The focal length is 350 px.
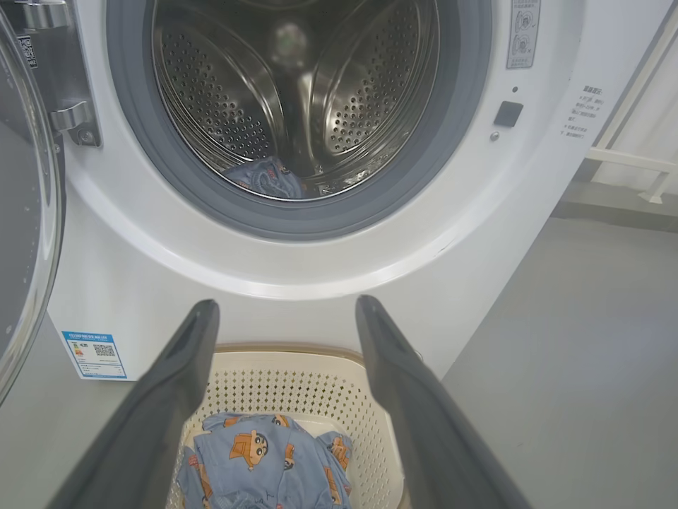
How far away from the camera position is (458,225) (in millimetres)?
401

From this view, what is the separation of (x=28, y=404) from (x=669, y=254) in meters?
1.791

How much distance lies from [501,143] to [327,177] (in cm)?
17.5

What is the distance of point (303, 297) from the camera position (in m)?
0.430

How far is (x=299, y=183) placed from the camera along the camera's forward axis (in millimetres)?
395

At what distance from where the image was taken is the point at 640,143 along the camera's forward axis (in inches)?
54.77

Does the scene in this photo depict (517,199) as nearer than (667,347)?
Yes

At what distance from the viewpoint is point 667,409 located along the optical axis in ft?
2.336

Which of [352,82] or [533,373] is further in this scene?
[533,373]

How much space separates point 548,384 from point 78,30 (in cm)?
85.2

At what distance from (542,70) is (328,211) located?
0.754ft

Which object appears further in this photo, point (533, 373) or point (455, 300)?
point (533, 373)

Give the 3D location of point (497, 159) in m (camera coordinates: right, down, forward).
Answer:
(0.155, -0.094, 0.365)

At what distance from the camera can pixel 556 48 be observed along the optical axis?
0.994ft

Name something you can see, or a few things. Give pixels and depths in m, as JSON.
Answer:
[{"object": "basket", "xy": [303, 375], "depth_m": 0.491}, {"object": "clothes", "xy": [268, 459], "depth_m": 0.414}]

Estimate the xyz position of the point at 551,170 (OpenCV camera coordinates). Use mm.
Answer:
(205, -82, 364)

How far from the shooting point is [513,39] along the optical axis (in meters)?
0.297

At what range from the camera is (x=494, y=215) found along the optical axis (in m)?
0.390
